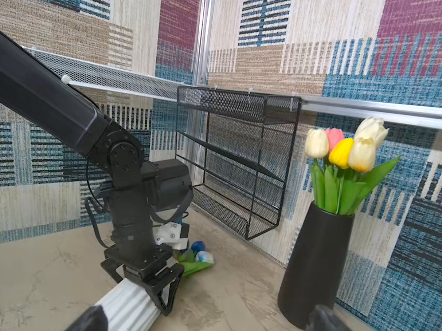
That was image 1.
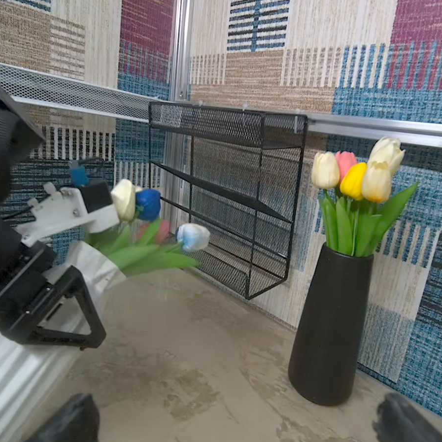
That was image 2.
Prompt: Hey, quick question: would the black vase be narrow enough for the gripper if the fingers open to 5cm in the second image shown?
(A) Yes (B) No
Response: B

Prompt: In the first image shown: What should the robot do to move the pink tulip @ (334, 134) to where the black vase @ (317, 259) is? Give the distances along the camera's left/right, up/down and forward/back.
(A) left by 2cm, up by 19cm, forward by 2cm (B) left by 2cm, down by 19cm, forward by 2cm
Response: B

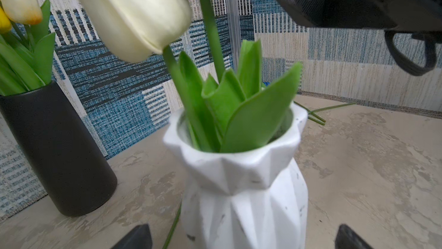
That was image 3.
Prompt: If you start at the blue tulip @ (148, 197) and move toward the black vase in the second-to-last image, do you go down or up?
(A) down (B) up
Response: A

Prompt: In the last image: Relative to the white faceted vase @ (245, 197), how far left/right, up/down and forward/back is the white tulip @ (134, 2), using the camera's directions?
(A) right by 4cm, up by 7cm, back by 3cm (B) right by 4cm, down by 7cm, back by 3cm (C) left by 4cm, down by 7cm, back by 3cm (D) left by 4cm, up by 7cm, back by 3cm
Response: D

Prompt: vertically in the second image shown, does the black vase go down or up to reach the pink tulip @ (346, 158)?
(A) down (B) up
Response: B

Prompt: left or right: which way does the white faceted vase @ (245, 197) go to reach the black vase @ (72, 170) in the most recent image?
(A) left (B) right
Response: A

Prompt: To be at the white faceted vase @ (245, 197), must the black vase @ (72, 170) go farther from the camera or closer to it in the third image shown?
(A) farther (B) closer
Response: B

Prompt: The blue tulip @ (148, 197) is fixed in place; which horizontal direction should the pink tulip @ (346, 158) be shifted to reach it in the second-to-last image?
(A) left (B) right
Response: A

